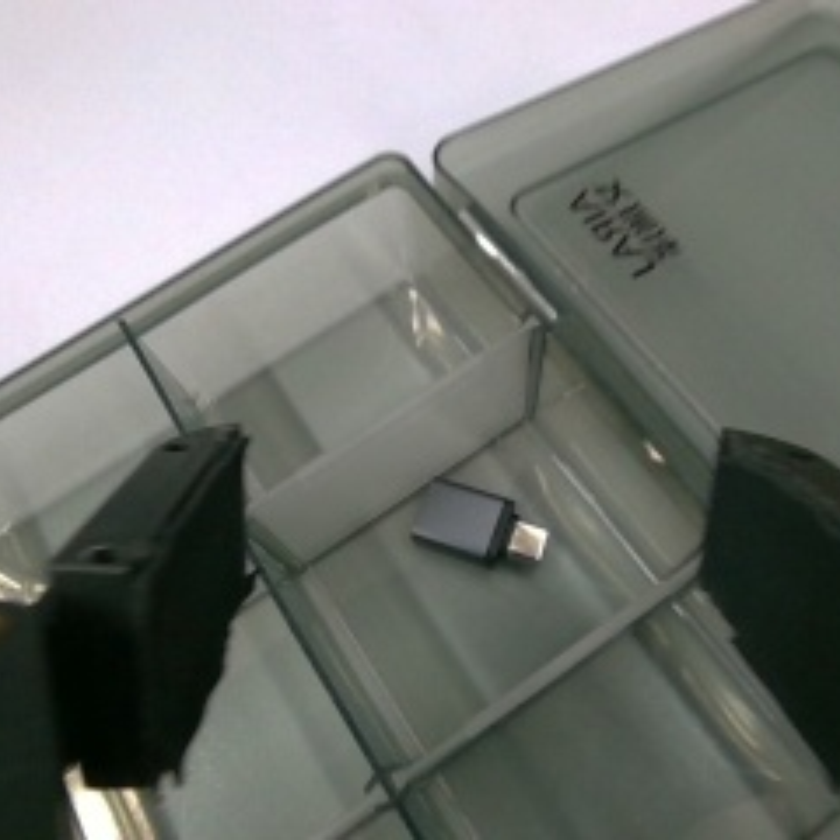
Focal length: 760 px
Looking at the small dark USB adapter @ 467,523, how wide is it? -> It's about 1.4 cm across.
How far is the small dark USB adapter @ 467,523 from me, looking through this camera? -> I'd estimate 15.7 cm.
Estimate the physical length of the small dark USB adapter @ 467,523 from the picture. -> Somewhere around 2.7 cm.
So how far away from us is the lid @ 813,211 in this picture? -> 18.0 cm.
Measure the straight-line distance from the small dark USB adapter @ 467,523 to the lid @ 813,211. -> Somewhere around 11.3 cm.
